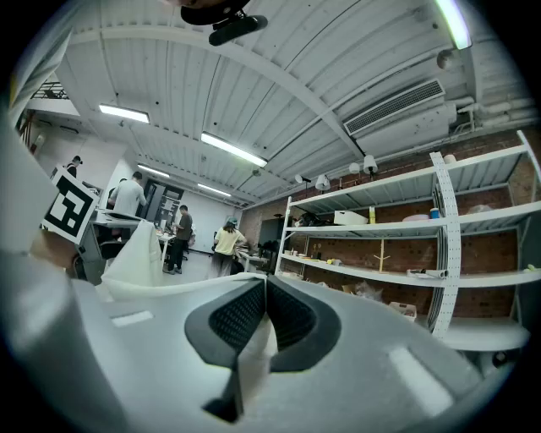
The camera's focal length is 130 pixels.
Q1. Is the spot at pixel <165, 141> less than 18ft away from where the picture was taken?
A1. Yes

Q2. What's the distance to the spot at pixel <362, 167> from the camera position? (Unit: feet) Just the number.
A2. 5.6

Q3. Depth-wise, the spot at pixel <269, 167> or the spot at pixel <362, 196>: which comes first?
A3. spot at pixel <362, 196>

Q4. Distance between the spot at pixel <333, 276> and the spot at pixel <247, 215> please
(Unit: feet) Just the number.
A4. 14.7

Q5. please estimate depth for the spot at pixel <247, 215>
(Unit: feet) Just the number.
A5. 18.5

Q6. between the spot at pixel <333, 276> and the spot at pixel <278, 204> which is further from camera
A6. spot at pixel <278, 204>

